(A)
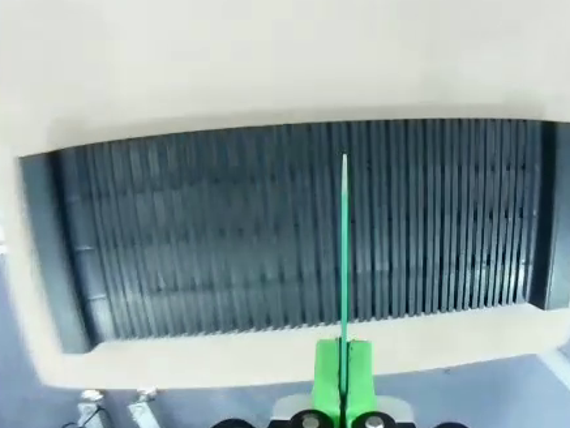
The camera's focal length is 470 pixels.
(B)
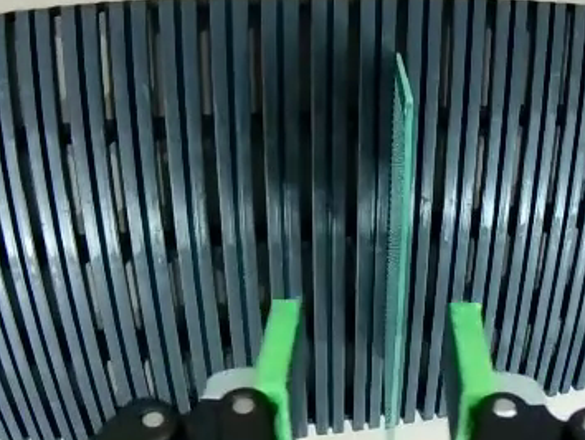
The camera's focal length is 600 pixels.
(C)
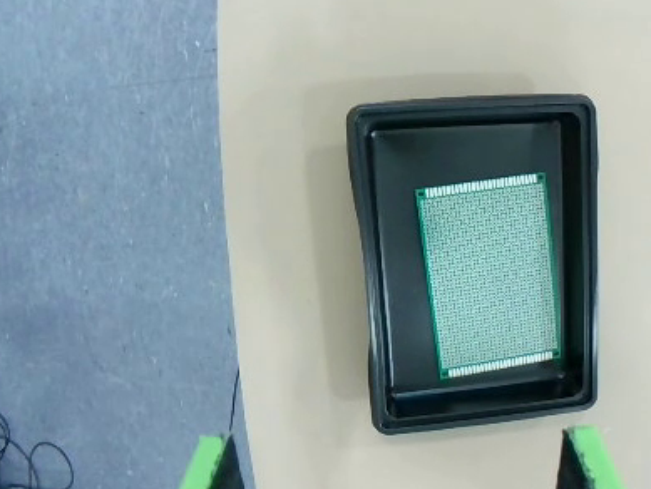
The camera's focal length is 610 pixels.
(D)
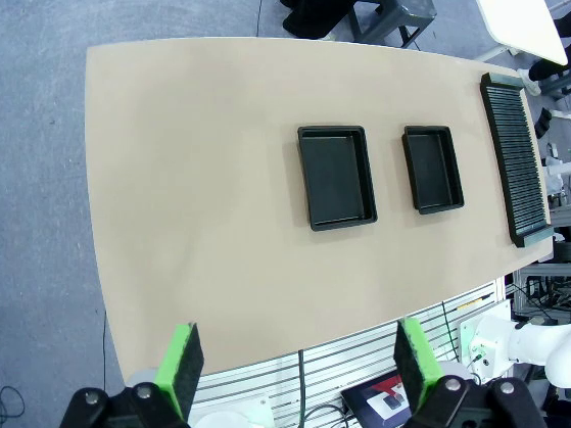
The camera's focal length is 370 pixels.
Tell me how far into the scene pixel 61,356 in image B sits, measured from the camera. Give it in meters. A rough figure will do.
roughly 0.22 m
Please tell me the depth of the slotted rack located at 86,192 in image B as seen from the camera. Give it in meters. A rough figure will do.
roughly 0.19 m
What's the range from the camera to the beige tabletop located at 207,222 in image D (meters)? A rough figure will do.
roughly 0.60 m
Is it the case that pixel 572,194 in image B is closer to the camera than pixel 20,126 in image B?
nope
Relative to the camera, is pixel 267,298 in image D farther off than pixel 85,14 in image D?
nope
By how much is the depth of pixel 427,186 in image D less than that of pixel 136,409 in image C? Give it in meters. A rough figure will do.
0.54 m
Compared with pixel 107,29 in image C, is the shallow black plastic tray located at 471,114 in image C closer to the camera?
yep
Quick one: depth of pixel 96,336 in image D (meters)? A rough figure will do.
roughly 1.27 m
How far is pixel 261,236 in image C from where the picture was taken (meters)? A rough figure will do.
roughly 0.35 m
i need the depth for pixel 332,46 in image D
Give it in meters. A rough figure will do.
roughly 0.72 m
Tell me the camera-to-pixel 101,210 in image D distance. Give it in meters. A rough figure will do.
roughly 0.54 m
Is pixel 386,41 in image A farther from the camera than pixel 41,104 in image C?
nope
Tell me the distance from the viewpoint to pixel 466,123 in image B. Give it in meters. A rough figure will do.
roughly 0.20 m
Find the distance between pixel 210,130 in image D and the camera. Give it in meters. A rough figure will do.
roughly 0.62 m
